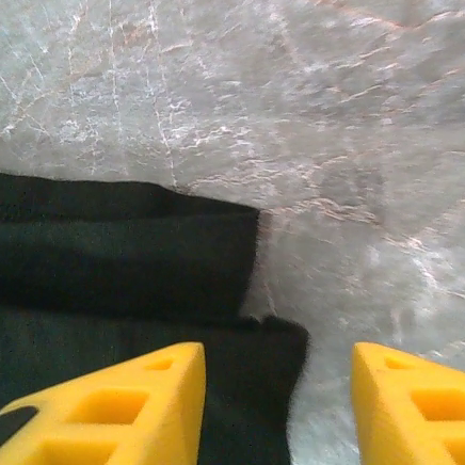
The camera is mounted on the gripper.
- Do you know how far the fingertips are from the black cloth at pixel (x=63, y=281)?
- about 0.076 metres
